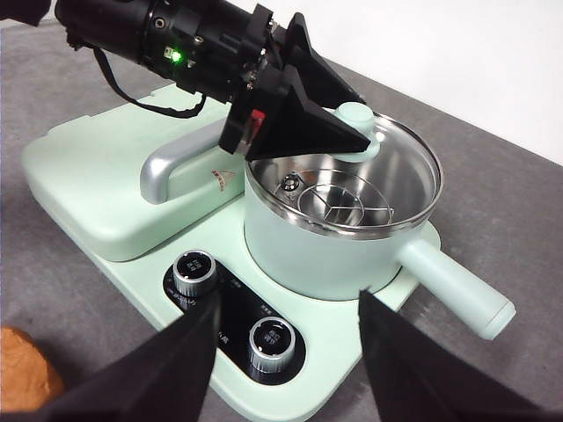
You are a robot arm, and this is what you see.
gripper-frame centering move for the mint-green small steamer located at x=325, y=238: right: 25mm, down: 46mm
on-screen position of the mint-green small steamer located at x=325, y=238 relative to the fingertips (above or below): above
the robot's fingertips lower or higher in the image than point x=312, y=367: higher
